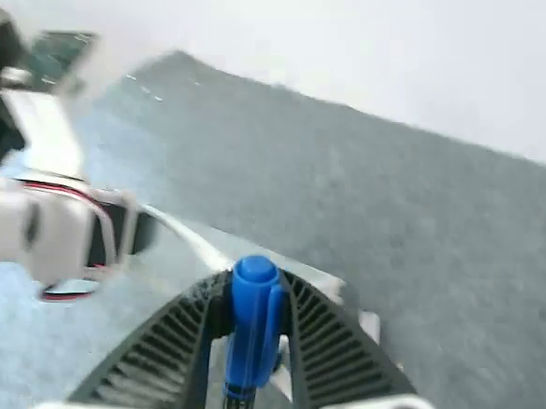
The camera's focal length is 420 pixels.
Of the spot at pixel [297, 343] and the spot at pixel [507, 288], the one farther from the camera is the spot at pixel [507, 288].
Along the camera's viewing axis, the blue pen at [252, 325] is 0.121 m out.
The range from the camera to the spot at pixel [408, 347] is 0.386 m.
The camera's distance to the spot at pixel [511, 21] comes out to 0.422 m.
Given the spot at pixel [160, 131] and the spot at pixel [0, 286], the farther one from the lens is the spot at pixel [160, 131].
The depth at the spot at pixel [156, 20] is 0.774 m.
